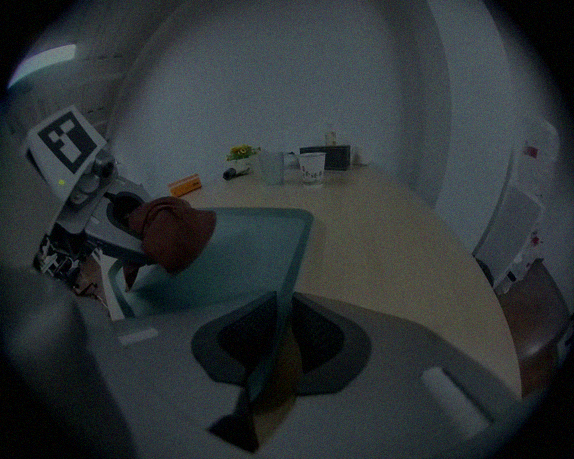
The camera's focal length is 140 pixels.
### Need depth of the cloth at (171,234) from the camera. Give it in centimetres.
11.4 centimeters

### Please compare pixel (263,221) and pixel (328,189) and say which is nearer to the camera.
Pixel (263,221)

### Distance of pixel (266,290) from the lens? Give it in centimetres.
12.5 centimeters

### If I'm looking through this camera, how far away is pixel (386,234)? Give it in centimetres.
16.3 centimeters

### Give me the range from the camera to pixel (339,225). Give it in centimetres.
19.8 centimeters

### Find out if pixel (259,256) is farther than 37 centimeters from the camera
Nope

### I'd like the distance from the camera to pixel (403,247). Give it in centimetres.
13.9 centimeters

